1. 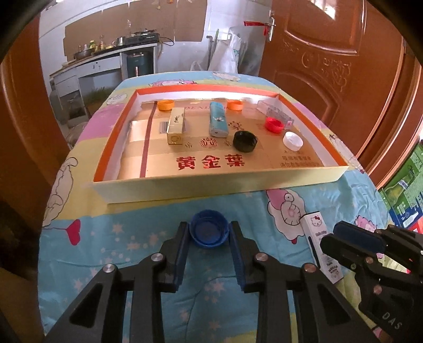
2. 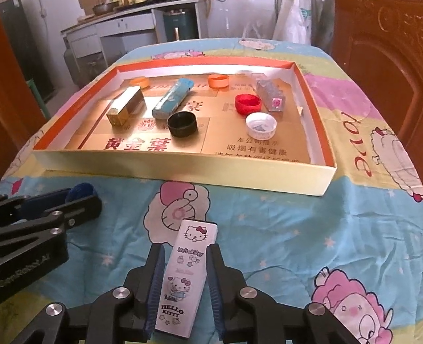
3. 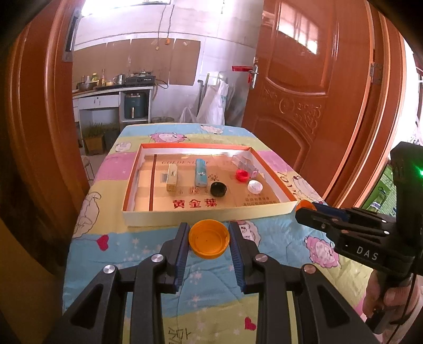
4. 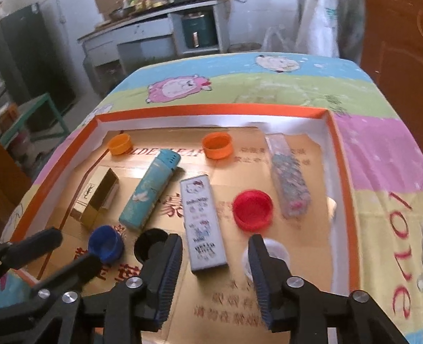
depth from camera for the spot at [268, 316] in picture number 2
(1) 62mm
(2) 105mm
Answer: 1
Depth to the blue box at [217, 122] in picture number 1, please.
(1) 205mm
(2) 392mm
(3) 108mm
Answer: 1
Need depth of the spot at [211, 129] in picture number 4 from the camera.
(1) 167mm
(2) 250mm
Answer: 2
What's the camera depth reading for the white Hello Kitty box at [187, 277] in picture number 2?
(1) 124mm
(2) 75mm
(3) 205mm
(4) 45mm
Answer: 1
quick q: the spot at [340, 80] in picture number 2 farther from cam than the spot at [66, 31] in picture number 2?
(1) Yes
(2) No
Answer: 2
